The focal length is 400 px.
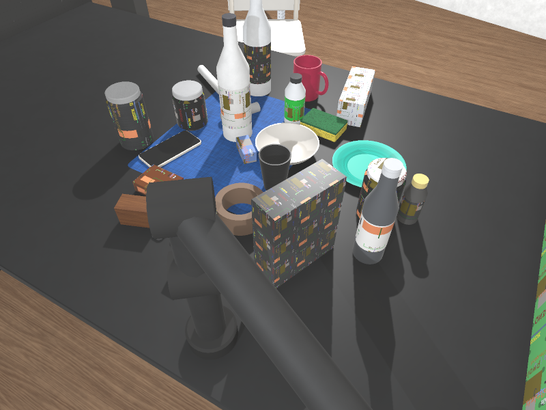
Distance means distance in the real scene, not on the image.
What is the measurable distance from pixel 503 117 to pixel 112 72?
1.173 meters

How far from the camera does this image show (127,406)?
1373mm

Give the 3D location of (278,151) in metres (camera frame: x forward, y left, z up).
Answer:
(0.889, -0.013, 0.119)

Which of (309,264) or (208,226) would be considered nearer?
(208,226)

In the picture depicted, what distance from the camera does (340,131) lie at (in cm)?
103.2

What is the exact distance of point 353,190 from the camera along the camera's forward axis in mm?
915

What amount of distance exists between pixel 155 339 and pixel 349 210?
1.532 feet

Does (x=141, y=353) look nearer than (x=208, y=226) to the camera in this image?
No

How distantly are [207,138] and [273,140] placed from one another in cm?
17.3

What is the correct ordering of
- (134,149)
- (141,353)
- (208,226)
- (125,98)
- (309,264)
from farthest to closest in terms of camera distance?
(134,149), (125,98), (309,264), (141,353), (208,226)

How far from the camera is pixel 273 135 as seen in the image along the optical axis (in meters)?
1.026

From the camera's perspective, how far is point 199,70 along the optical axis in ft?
4.081

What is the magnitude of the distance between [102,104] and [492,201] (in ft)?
3.443

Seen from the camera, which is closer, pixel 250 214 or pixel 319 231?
pixel 319 231

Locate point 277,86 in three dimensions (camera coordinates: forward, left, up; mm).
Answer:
(1217, -13, 359)

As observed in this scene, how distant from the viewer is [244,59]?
0.904 m

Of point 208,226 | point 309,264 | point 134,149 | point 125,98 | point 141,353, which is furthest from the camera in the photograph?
point 134,149

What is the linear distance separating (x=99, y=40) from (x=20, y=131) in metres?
0.530

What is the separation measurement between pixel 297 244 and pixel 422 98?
2.400 feet

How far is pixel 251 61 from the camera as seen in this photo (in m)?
1.101

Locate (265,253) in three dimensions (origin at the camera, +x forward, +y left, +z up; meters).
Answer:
(0.687, 0.013, -0.082)

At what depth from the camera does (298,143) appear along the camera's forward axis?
3.351 ft

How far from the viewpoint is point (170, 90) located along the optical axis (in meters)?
1.200
